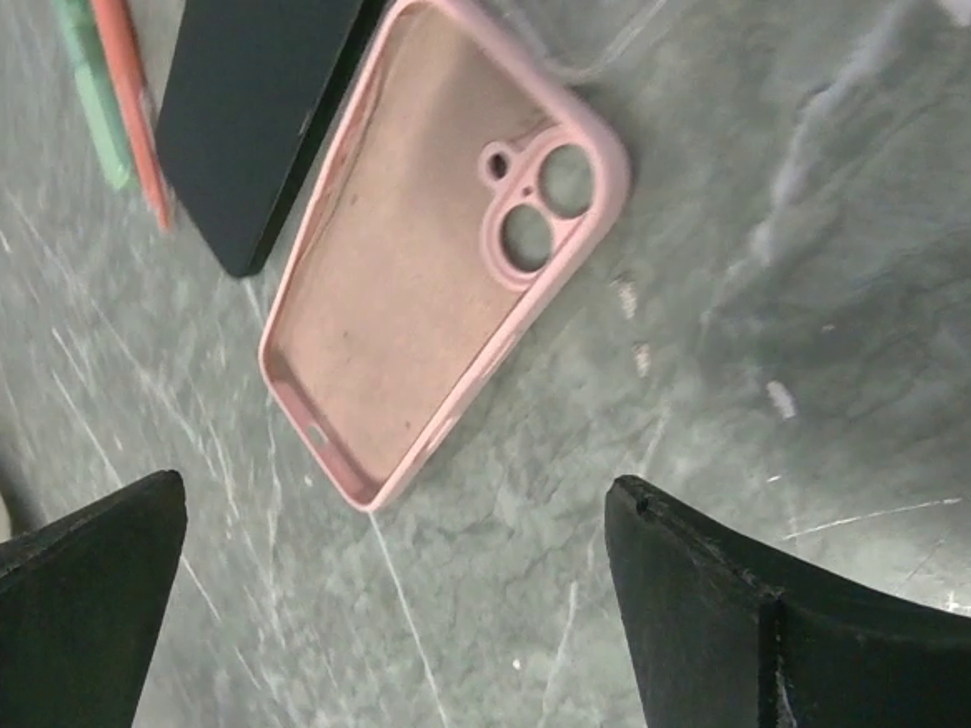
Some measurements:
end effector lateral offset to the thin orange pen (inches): left 4
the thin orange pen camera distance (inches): 11
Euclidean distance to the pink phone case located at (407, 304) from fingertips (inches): 3
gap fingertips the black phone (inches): 6
